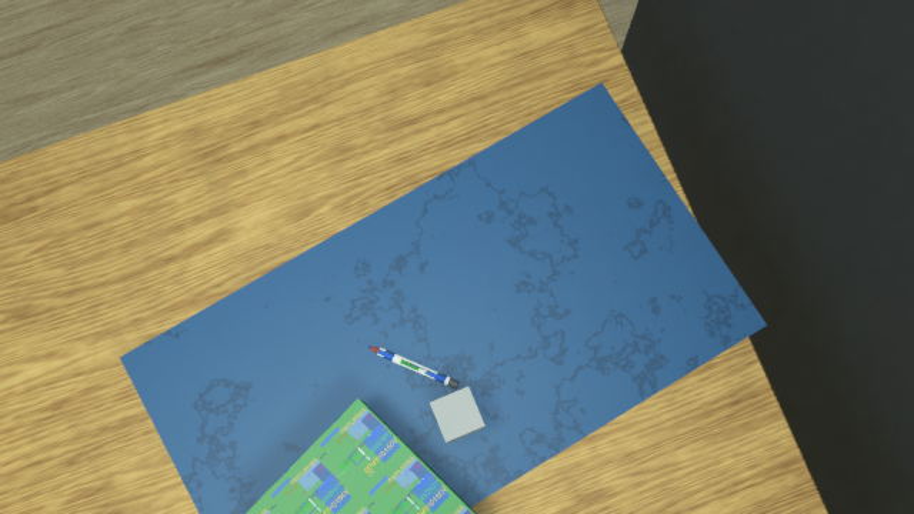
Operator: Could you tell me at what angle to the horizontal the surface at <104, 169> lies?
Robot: 0°
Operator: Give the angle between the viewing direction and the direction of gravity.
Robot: 13°
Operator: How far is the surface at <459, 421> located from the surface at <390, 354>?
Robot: 12.0 centimeters
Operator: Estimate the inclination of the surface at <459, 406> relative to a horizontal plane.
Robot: 0°
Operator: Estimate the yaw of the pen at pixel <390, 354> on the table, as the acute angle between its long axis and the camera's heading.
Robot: 62°
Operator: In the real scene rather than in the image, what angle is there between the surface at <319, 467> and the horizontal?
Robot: 0°
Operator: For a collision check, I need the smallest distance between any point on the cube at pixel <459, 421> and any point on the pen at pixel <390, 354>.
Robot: 0.6 centimeters
